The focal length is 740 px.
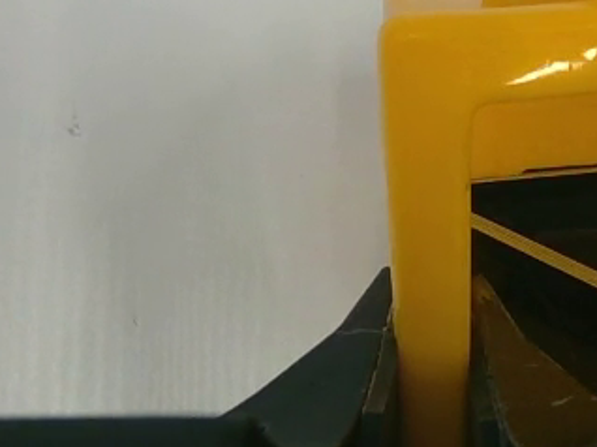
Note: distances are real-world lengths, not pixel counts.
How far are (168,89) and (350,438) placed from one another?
16.4cm

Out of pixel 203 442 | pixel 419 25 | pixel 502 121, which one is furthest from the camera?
pixel 502 121

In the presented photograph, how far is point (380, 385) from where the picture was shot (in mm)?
89

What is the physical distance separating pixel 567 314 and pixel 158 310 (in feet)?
0.357

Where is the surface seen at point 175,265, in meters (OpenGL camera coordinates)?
(-0.033, -0.011, -0.210)

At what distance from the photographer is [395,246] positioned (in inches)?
3.78

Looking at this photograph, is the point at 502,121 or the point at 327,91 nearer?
the point at 502,121

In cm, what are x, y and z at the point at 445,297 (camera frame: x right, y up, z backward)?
(2.0, -1.0, -9.9)

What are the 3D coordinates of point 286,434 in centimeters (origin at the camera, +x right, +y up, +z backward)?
(-0.1, -2.0, -7.3)

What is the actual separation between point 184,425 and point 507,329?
3.13 inches

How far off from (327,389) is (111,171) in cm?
14.0

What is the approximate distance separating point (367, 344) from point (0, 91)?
0.497 feet

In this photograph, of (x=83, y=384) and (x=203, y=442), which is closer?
(x=203, y=442)

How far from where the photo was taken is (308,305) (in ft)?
0.693

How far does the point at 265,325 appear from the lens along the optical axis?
20.9cm

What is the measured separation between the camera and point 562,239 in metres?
0.172

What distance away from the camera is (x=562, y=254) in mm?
173

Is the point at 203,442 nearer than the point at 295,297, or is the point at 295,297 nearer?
the point at 203,442

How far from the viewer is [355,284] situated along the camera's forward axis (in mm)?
213

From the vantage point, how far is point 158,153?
21.4 cm

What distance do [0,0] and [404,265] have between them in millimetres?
168

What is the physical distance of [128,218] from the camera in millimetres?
211

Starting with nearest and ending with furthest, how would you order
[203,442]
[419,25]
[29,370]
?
[203,442]
[419,25]
[29,370]
